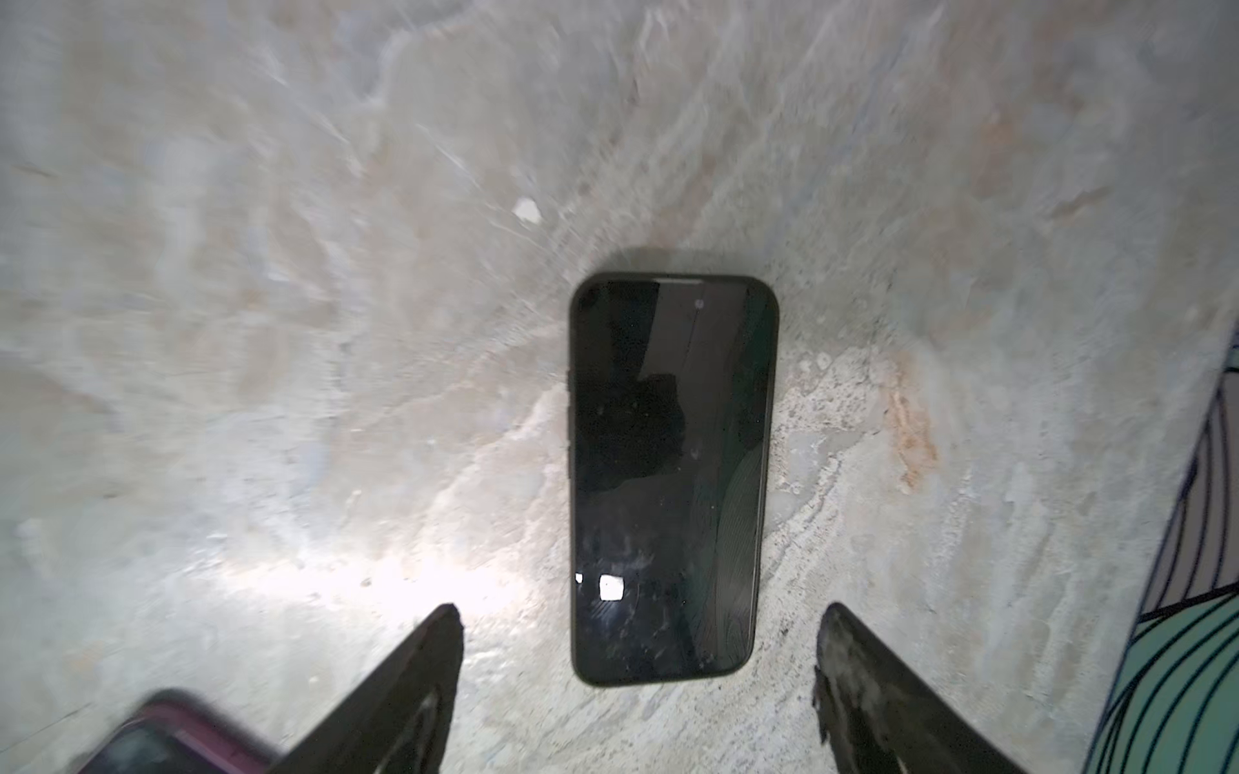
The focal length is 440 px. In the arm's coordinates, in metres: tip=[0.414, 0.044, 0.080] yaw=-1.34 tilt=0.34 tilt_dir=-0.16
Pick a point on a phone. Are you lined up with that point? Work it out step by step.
Phone: at (673, 340)
Where the gripper would land: (607, 498)
Gap right in the picture ≈ 0.024 m
Gap up in the picture ≈ 0.054 m
Picture right, in the arm's axes = (cos(yaw), sin(yaw)) = (cos(-1.34), sin(-1.34)) = (0.229, -0.973)
Picture up, in the arm's axes = (-sin(yaw), cos(yaw)) = (0.973, 0.229)
Move = gap right × picture right + gap up × picture up = 0.024 × (0.229, -0.973) + 0.054 × (0.973, 0.229) = (0.058, -0.011) m
Target = tip + move = (0.414, 0.044) + (0.058, -0.011) = (0.472, 0.033) m
Length of the move = √(0.058² + (-0.011)²) = 0.059 m
Lined up (within 0.02 m)? 0.059 ≥ 0.02, so no
